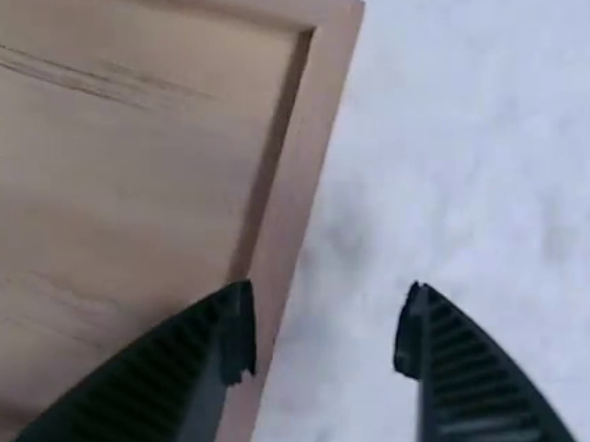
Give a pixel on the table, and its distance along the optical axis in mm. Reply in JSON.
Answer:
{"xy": [551, 79], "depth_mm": 149}

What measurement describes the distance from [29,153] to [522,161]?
11.5 centimetres

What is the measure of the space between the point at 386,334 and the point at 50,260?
7.9cm

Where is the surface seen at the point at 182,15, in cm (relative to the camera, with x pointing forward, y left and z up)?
(14.8, 2.7, 4.9)

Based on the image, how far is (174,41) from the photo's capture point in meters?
0.148

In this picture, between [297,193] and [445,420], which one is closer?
[445,420]

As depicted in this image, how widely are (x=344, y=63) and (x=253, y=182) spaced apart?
3.6cm

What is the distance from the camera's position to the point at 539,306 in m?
0.147

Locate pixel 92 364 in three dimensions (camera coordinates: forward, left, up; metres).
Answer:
(0.144, 0.046, -0.033)

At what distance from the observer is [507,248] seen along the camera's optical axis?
0.484 ft

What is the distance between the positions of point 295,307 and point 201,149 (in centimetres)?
4.3

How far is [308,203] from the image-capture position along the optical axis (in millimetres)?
144

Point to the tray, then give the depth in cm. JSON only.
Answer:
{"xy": [66, 178], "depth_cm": 14.6}

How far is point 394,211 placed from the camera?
0.147m

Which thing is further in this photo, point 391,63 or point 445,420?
point 391,63

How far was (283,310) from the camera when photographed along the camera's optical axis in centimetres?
14.5

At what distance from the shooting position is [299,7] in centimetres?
14.8

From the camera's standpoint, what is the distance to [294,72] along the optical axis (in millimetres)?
148
